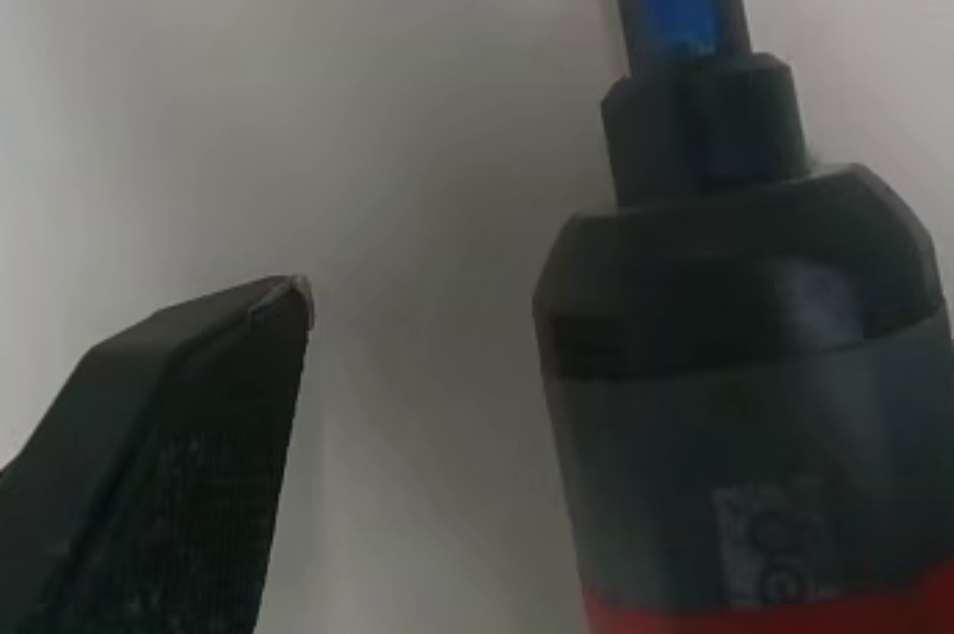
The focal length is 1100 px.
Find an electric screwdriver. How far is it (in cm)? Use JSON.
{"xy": [781, 481], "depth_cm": 7.8}
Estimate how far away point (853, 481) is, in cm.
7.8
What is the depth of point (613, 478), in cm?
8.3
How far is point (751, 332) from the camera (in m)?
0.078
